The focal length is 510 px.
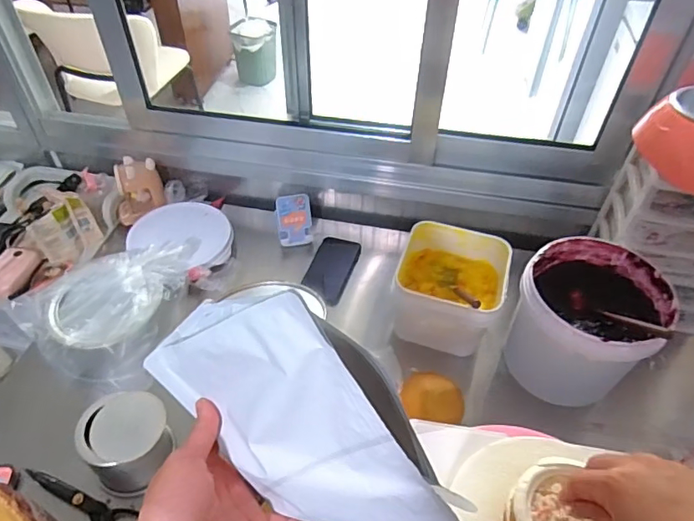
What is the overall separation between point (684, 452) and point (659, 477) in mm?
444

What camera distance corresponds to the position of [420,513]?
336mm

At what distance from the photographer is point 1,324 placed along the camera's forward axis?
98.7 centimetres

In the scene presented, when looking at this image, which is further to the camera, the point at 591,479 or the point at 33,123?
the point at 33,123

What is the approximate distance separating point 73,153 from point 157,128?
24.6 cm

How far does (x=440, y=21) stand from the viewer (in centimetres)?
77.0

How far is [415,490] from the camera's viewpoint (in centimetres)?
32.5

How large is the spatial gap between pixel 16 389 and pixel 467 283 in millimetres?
783

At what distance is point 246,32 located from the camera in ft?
8.623

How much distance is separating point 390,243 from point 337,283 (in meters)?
0.211

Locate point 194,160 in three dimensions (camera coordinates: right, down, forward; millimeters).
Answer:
(-329, -214, 1098)

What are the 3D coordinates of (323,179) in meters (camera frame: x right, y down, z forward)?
(-0.049, -0.164, 1.042)

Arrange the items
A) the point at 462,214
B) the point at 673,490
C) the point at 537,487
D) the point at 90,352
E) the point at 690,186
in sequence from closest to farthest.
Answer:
the point at 673,490, the point at 537,487, the point at 690,186, the point at 90,352, the point at 462,214

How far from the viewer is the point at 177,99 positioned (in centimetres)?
248.5

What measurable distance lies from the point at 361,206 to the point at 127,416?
60.3cm

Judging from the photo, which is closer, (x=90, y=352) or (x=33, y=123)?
(x=90, y=352)

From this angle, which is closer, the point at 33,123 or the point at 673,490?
the point at 673,490

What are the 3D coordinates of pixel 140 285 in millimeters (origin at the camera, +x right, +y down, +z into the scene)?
(-332, 40, 815)

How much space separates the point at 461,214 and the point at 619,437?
46.4 centimetres

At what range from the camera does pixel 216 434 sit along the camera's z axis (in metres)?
0.393

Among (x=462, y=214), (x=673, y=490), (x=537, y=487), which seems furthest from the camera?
(x=462, y=214)

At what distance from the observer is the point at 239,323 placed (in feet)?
1.050

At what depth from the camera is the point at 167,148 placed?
3.579 feet
